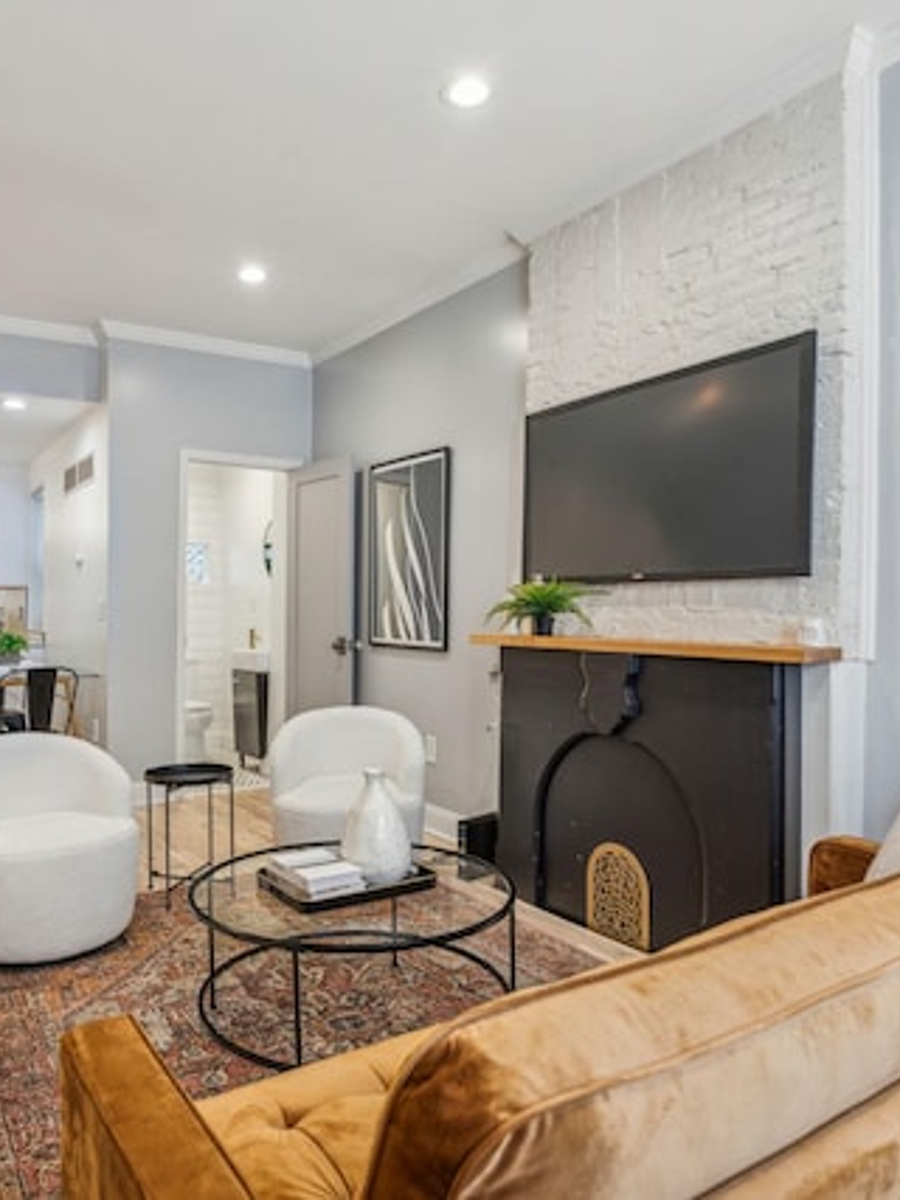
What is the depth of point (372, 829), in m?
2.428
